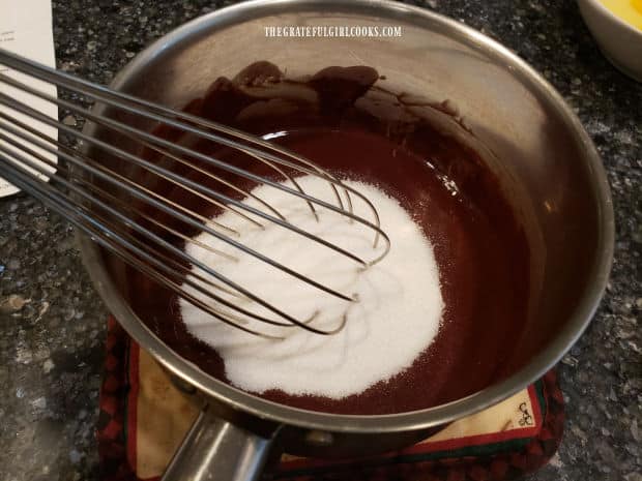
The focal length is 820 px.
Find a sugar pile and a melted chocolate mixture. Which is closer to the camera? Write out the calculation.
Sugar pile: at (369, 319), depth: about 27.2 cm
Melted chocolate mixture: at (404, 174), depth: about 31.5 cm
Comparison: 27.2 < 31.5
Closer: sugar pile
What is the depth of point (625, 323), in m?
0.30
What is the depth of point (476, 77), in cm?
28.8
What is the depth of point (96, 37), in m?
0.36
